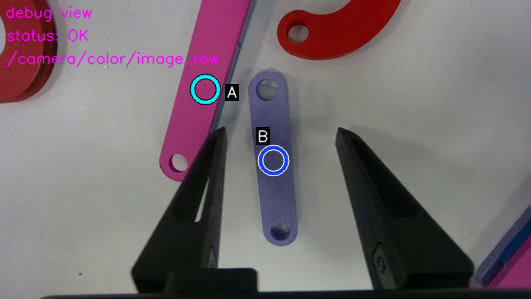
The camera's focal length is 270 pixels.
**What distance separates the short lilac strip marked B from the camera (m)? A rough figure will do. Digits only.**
0.13

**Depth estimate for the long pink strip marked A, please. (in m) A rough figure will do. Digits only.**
0.12

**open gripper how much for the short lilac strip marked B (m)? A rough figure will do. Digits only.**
0.02

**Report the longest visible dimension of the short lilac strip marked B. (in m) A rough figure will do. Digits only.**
0.09

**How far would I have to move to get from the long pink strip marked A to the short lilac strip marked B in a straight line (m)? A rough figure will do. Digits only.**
0.05

